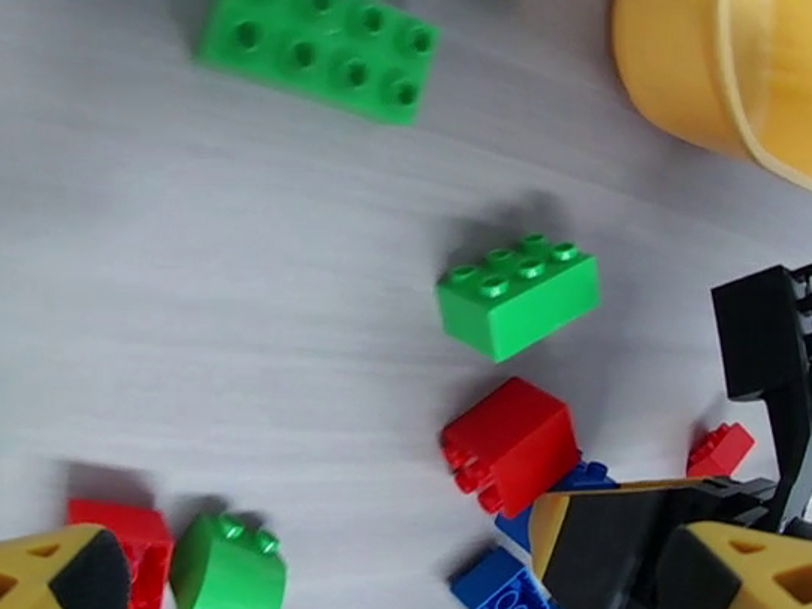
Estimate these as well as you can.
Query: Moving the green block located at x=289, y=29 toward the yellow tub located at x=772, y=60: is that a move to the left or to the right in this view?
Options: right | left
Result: right
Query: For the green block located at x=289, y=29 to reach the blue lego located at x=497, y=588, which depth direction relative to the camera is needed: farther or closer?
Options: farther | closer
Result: farther
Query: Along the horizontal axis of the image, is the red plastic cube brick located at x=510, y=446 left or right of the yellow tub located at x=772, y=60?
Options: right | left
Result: left
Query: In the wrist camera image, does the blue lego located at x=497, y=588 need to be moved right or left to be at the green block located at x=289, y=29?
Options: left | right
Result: left
